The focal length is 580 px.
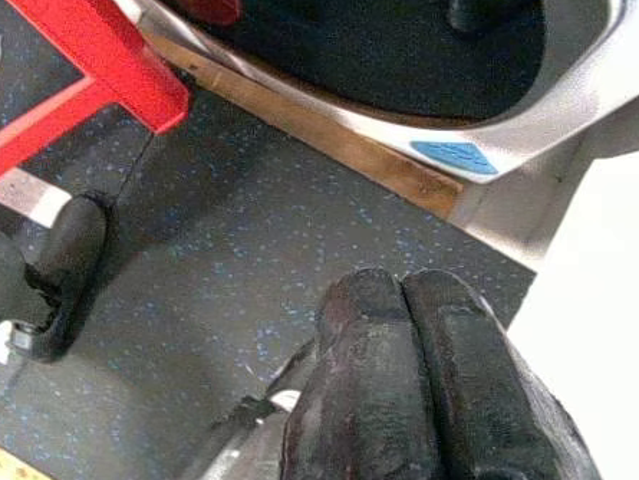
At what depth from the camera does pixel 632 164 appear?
0.342 m

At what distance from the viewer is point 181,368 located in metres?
0.652

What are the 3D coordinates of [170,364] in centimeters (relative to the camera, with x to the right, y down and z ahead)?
(-17.1, 14.2, 65.2)

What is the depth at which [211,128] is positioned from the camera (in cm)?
68.1

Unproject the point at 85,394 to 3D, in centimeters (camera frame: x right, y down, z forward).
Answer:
(-26.9, 17.8, 65.0)

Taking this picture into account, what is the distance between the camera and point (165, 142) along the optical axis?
68.0 cm

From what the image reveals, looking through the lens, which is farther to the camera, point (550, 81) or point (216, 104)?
point (216, 104)

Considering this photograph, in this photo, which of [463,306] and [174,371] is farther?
[174,371]

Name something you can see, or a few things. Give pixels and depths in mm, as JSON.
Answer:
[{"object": "floor", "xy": [276, 217], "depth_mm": 668}]

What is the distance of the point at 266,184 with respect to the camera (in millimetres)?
672

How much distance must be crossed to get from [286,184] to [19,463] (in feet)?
1.574

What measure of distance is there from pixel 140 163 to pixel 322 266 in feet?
0.807

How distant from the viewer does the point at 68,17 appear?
473 millimetres

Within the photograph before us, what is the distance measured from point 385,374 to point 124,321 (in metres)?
0.642

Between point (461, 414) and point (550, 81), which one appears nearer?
point (461, 414)

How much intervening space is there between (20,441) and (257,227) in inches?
14.56

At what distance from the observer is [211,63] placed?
74.0 cm

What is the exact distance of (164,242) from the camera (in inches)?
26.22
